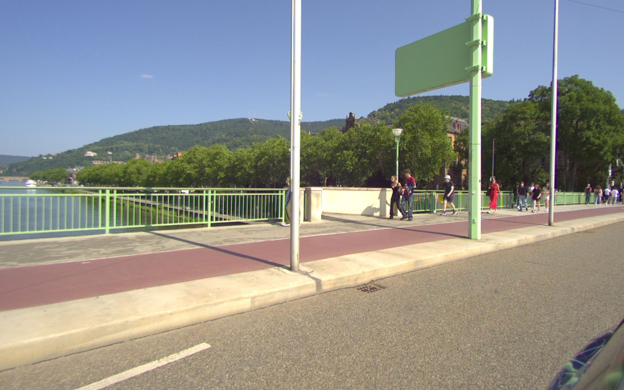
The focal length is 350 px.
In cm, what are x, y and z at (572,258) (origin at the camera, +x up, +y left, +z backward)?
(-133, -565, -771)

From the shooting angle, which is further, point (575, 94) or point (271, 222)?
point (575, 94)

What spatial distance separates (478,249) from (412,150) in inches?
2021

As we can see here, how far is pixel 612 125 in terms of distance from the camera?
53.9 metres

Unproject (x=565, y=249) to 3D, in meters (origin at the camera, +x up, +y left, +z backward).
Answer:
(-1.31, -6.35, -8.89)

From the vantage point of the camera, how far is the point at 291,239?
307 inches

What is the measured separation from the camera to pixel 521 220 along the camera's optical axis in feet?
45.0

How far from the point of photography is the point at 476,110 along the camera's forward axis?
30.0 feet

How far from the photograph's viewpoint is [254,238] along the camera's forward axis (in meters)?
7.77

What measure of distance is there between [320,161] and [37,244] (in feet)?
207

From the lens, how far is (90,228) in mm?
7664

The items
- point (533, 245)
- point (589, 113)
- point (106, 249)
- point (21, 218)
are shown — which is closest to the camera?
point (106, 249)

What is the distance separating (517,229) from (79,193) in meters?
12.1

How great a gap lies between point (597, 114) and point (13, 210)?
6860cm

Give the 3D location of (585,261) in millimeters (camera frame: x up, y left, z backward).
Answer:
(-1336, -5751, -7480)

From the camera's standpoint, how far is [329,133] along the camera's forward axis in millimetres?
69739

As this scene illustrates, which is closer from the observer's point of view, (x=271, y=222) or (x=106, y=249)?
(x=106, y=249)

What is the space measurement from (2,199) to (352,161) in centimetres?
6224

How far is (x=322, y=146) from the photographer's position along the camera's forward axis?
67785 mm

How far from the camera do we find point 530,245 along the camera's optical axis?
955 cm

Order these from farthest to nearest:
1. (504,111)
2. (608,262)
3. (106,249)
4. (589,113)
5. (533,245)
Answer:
(504,111) → (589,113) → (533,245) → (608,262) → (106,249)

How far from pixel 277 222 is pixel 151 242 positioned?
4237 mm
